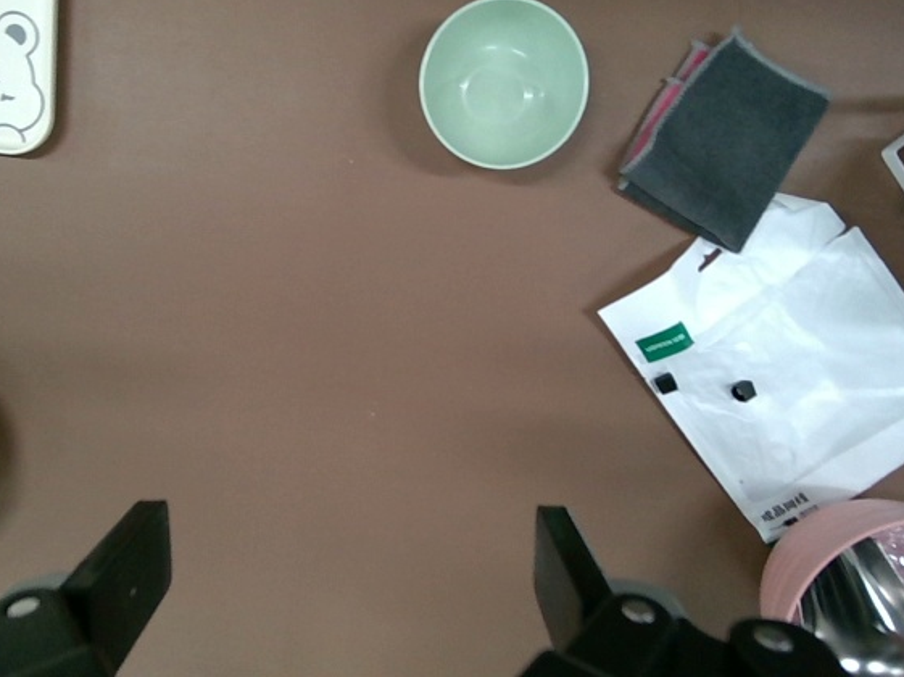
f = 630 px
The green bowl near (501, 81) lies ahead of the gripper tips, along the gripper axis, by 35 cm.
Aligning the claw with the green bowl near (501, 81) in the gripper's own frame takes 9 cm right and 19 cm up.
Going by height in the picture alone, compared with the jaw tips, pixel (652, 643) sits lower.
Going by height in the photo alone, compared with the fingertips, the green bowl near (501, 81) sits higher.
